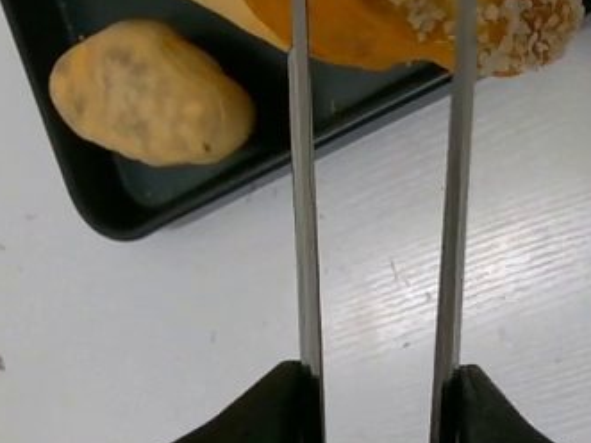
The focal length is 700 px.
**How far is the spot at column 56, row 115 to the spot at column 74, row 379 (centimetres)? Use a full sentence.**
The actual distance between the spot at column 56, row 115 and the spot at column 74, row 379 is close to 16.0 centimetres.

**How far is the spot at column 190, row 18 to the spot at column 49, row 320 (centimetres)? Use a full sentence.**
The actual distance between the spot at column 190, row 18 and the spot at column 49, row 320 is close to 21.0 centimetres.

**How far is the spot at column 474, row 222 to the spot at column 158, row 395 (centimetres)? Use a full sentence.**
The actual distance between the spot at column 474, row 222 and the spot at column 158, row 395 is close to 21.6 centimetres.

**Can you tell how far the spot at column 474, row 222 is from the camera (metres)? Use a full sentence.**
The distance from the camera to the spot at column 474, row 222 is 0.281 metres.

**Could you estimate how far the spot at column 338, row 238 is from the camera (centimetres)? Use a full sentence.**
The range from the camera to the spot at column 338, row 238 is 32.1 centimetres.

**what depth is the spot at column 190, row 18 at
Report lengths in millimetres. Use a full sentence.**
Looking through the camera, the spot at column 190, row 18 is about 356 millimetres away.

